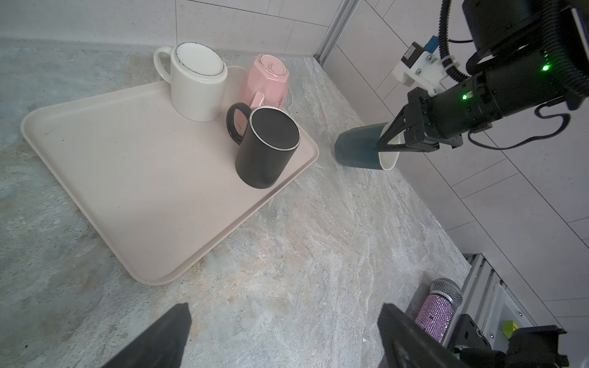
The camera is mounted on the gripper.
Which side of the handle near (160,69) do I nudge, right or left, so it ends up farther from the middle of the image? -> right
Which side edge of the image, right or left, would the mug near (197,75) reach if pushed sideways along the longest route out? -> right
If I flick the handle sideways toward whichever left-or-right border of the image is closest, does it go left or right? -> left
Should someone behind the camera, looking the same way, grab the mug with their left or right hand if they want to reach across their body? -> right
